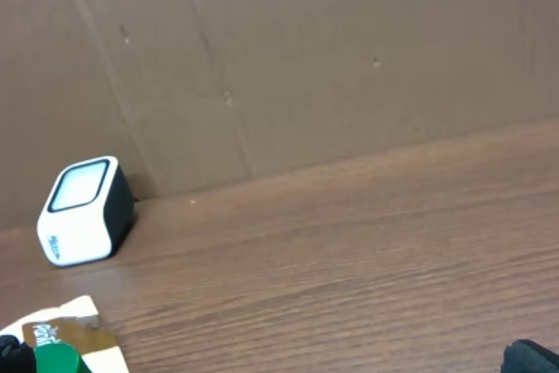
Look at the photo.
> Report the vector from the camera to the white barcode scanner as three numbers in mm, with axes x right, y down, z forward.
(-223, 38, 547)
